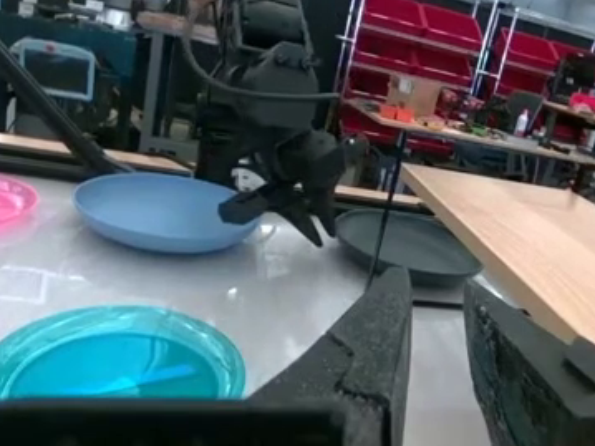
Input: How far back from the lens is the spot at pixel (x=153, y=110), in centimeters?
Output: 260.2 cm
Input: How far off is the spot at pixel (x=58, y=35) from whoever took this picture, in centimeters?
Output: 238.0 cm
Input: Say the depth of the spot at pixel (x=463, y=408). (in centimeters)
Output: 39.8 cm
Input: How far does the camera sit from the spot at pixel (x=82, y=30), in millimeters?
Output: 2382 mm
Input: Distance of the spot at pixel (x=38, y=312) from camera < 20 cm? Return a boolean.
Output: false
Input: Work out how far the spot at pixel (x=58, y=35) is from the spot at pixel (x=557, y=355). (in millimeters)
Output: 2664 mm
